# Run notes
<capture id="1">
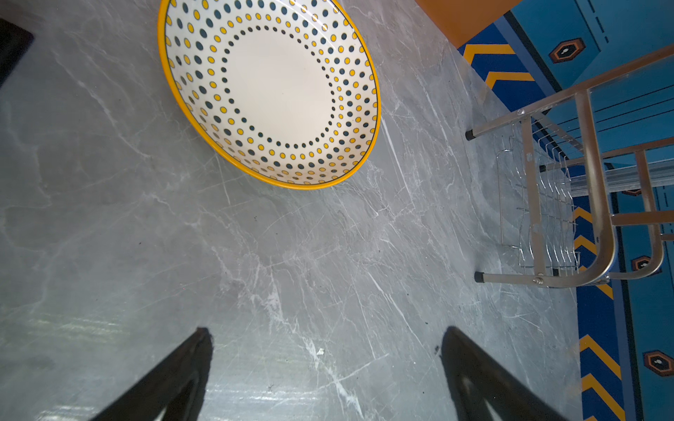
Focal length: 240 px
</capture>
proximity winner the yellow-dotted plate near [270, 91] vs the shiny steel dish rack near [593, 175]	The yellow-dotted plate
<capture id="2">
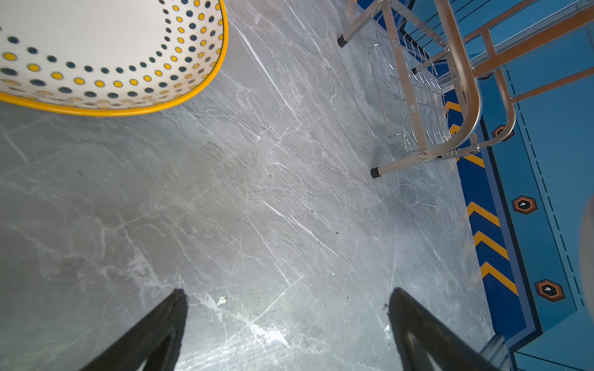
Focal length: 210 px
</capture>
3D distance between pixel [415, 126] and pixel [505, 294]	61 cm
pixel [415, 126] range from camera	30 cm
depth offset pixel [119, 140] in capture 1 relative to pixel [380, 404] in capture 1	-9 cm
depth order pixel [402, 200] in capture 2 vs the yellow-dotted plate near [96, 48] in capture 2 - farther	Pixel [402, 200] in capture 2
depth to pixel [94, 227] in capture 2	14 cm
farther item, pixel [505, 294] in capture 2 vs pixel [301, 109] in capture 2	Pixel [505, 294] in capture 2
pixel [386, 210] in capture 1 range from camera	30 cm
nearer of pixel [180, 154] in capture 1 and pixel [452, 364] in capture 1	Pixel [452, 364] in capture 1
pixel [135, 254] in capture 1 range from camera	17 cm
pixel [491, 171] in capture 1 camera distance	45 cm
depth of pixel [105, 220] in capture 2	14 cm
